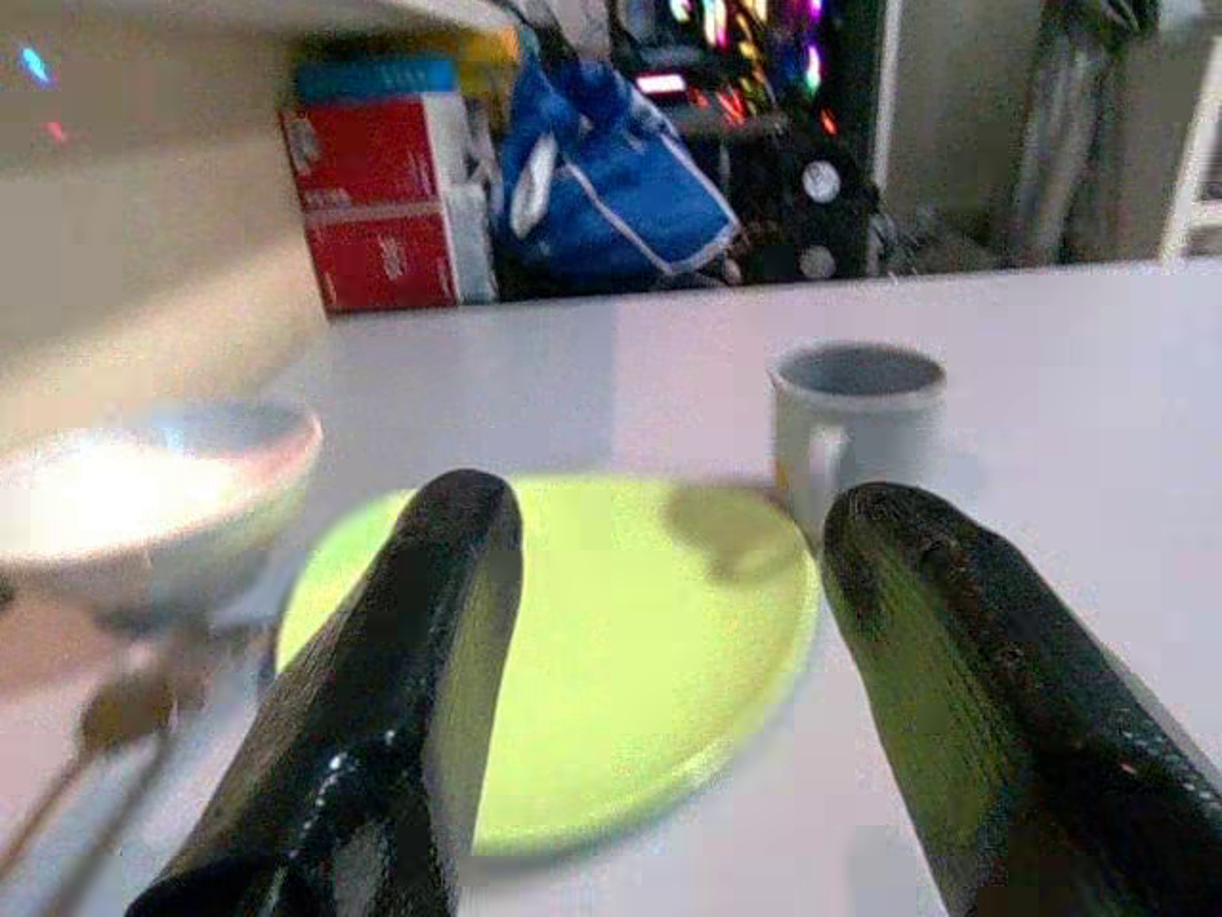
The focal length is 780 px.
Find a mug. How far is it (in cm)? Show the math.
Position in the image: (860, 405)
Edge pixels: (776, 445), (934, 436)
Apparent span = sqrt((934 - 776)**2 + (445 - 436)**2) = 158 px
Physical span ~ 6.7 cm
Distance = focal length * physical span / apparent span = 780 * 6.7 / 158 = 33.1 cm
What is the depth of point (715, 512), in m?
0.372
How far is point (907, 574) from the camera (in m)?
0.078
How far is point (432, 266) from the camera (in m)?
0.836
